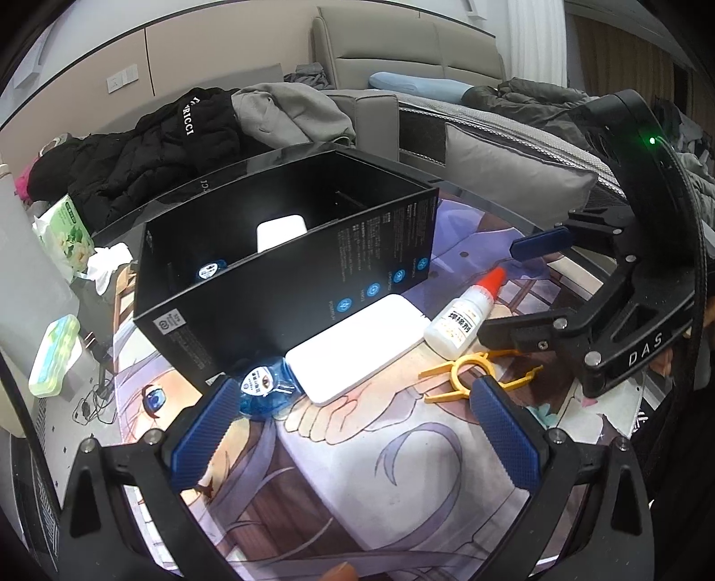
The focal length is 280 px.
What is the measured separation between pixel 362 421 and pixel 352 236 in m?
0.095

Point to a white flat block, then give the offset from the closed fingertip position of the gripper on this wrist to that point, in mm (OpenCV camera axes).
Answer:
[358,349], offset (2, -5, 26)

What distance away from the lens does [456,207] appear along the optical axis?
0.284 metres

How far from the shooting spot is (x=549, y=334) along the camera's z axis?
0.338ft

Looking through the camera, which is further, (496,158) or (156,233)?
(496,158)

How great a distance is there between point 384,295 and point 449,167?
0.720m

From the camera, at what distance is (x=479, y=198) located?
1.030 ft

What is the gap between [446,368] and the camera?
0.147m

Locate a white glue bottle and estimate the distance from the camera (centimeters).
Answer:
(460, 326), 14.8 centimeters

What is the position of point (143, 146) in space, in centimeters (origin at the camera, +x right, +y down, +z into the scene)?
(-69.5, -49.3, 59.3)

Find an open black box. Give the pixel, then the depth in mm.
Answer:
[286, 267], 123 mm

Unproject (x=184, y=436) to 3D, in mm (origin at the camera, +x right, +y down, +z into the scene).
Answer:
(-52, 42, 63)

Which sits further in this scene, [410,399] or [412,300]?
[412,300]

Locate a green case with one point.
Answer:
[56,358]

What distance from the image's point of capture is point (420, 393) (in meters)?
0.140

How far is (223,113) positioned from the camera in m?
0.604

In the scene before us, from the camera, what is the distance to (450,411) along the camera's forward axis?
0.131 metres

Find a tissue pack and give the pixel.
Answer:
[67,232]

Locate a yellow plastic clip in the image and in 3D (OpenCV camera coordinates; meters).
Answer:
(469, 371), at (0.067, 0.043, 0.147)

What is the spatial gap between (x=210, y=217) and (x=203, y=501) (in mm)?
197

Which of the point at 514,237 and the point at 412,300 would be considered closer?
the point at 412,300

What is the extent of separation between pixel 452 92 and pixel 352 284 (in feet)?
4.628

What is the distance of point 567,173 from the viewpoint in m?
0.441
